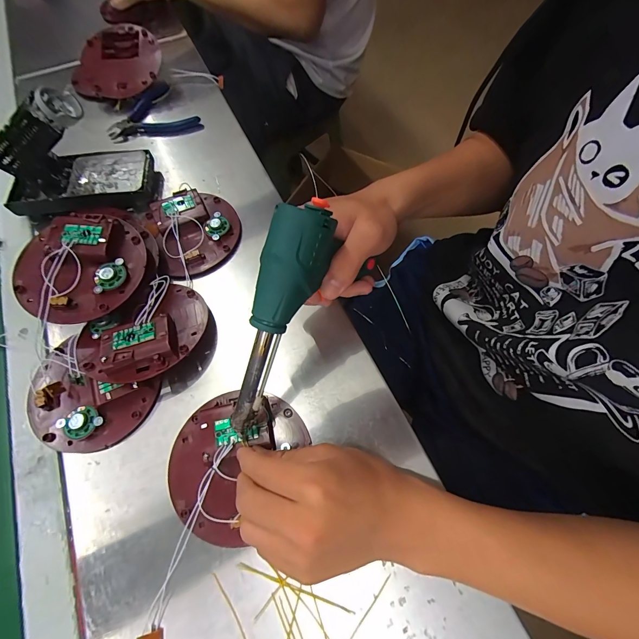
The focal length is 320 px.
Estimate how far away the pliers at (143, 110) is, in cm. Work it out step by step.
Edges: (110, 139), (168, 84)
True size across the view: about 11.9 cm
Size in the image = sqrt((168 - 110)^2 + (139 - 84)^2) = 80 px
Distance from the camera = focal length * true size / size in the image = 320 * 11.9 / 80 = 47.6 cm
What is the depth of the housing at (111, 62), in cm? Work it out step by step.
Edges: (75, 68), (160, 68)
True size across the view: about 13.2 cm
Size in the image = 160 - 75 = 85 px
Distance from the camera = focal length * true size / size in the image = 320 * 13.2 / 85 = 49.7 cm
